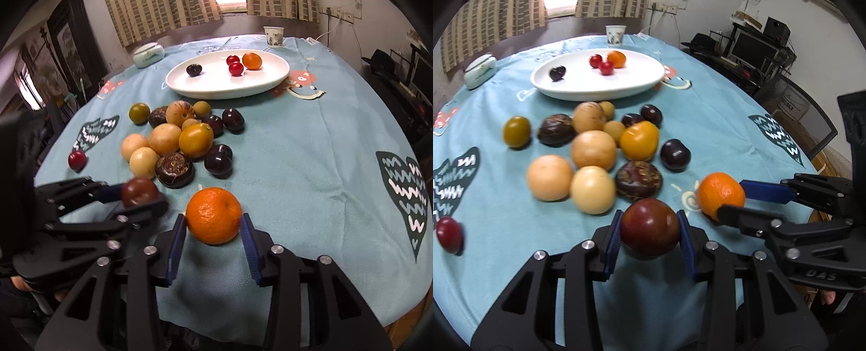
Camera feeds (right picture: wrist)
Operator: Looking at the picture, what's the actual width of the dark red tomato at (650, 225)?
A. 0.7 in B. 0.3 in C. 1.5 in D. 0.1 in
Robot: C
